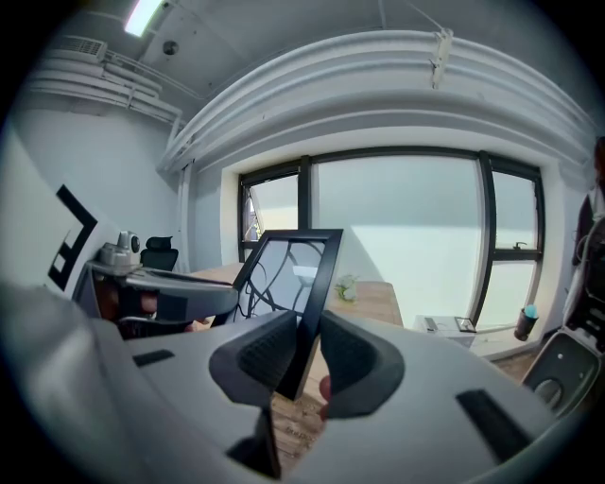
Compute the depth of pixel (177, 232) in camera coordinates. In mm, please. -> 1555
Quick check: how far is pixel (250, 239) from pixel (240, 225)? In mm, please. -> 214
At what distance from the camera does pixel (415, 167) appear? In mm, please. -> 972
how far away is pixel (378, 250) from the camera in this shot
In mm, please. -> 1168
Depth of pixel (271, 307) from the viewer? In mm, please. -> 125
